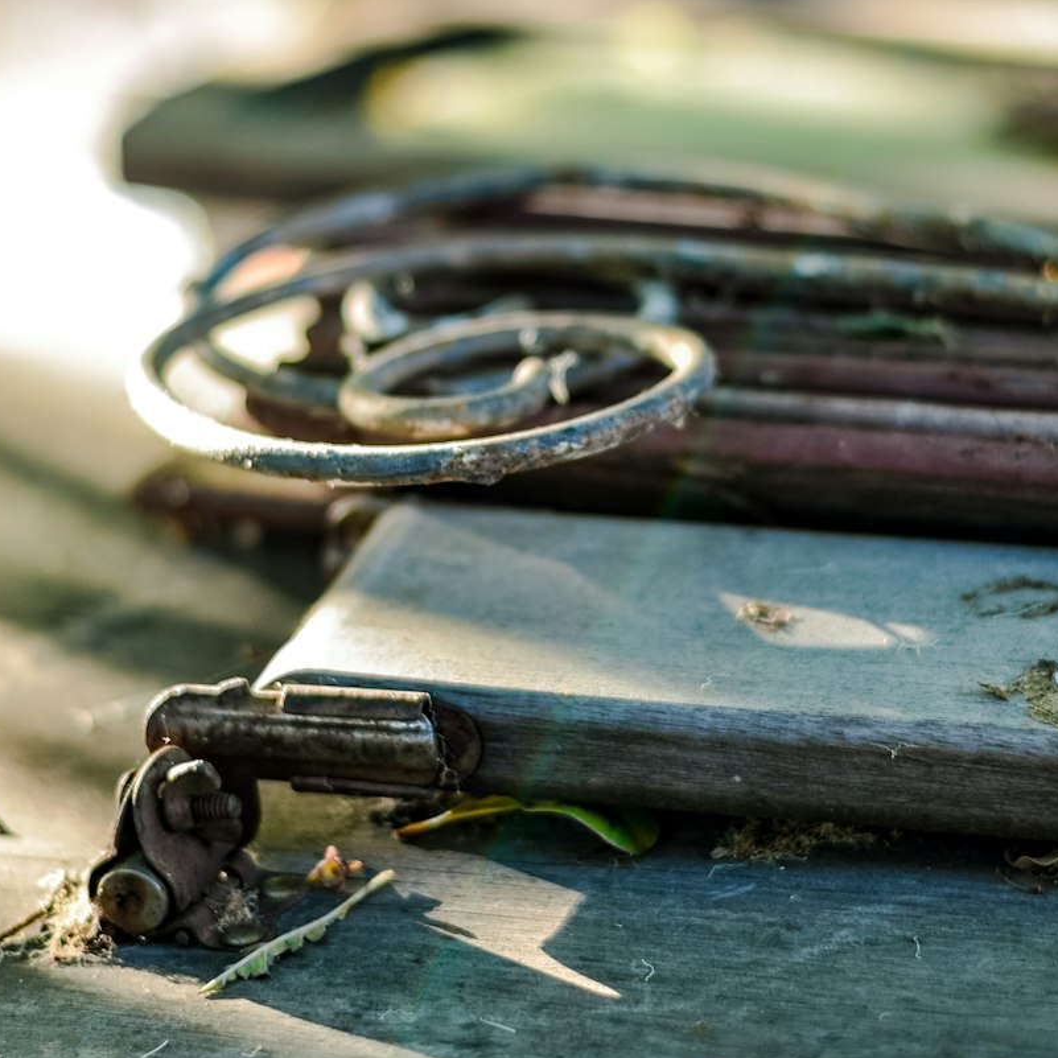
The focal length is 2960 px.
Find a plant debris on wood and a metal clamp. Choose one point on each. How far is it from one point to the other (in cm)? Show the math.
Plant debris on wood: at (591, 818), depth ~ 50.7 cm
Metal clamp: at (221, 794), depth ~ 48.8 cm
Gap in the image plane ~ 6.1 cm
Depth gap = 50.7 - 48.8 = 1.9 cm
Distance = sqrt(gap in the image plane**2 + depth gap**2) = sqrt(6.1**2 + 1.9**2) = 6.4 cm
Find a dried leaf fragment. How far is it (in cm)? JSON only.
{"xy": [291, 941], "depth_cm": 49.1}
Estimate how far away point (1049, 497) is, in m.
0.558
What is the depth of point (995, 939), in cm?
48.5
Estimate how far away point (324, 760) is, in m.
0.490
